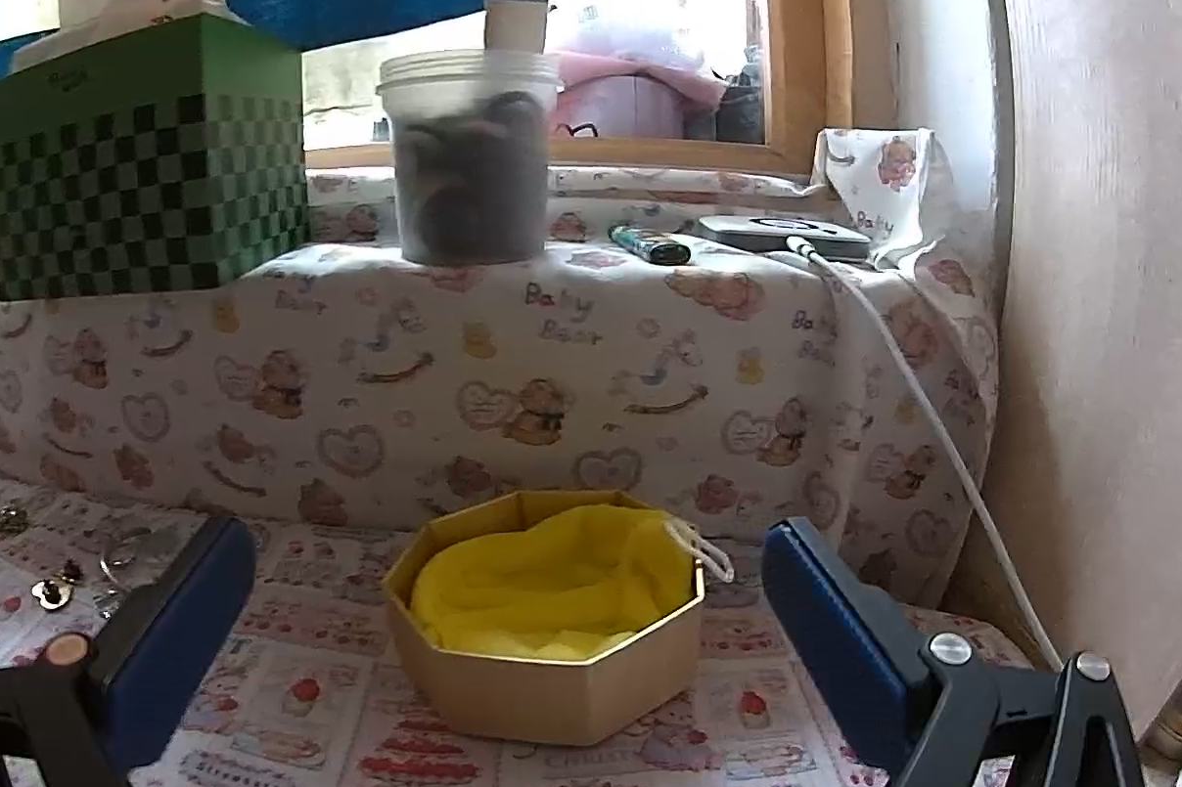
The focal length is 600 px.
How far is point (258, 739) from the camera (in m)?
0.168
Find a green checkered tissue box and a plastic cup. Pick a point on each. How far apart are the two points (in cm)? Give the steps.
Green checkered tissue box: pixel (142, 161), depth ≈ 23.4 cm
Plastic cup: pixel (468, 112), depth ≈ 26.4 cm
Gap in the image plane ≈ 15.5 cm
Depth gap = 26.4 - 23.4 = 3.0 cm
Straight-line distance = √(gap in the image plane² + depth gap²) = √(15.5² + 3.0²) = 15.8 cm
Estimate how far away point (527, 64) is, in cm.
26.0
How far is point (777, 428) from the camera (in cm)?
28.3
